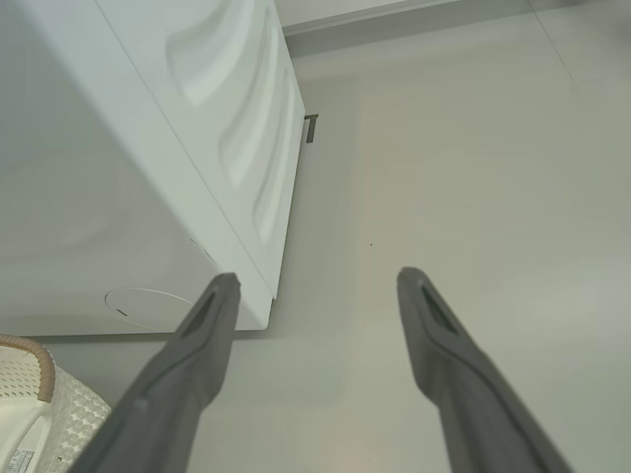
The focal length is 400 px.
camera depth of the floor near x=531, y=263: 449 millimeters
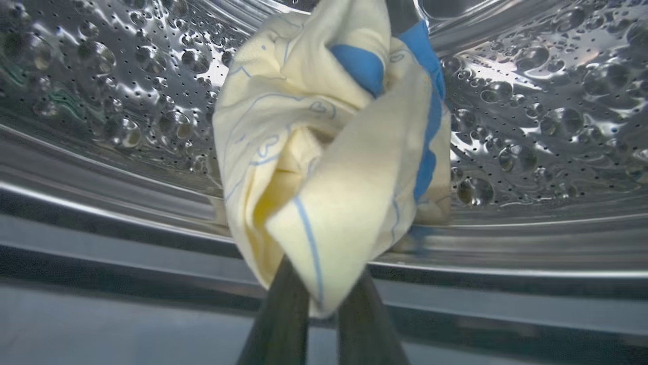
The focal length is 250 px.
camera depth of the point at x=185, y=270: 114 millimeters
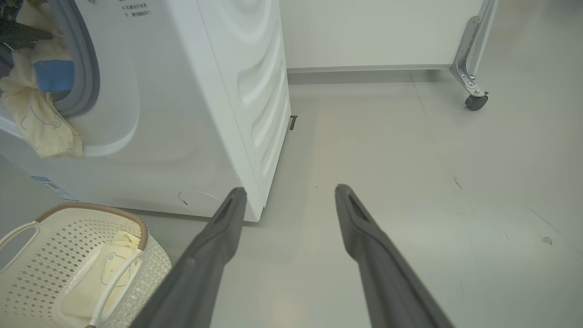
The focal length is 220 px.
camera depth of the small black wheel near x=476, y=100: 689 millimeters
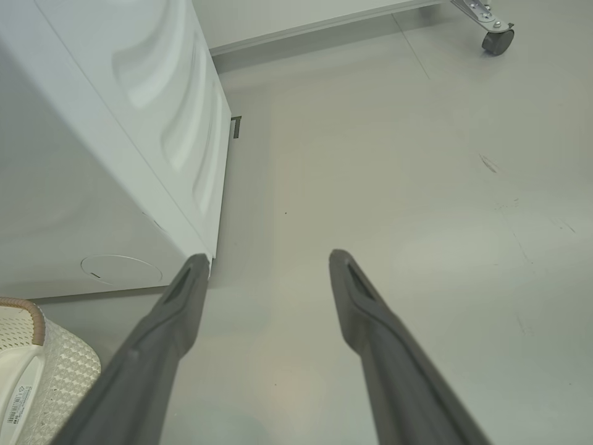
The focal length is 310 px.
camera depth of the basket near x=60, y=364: 325 millimeters
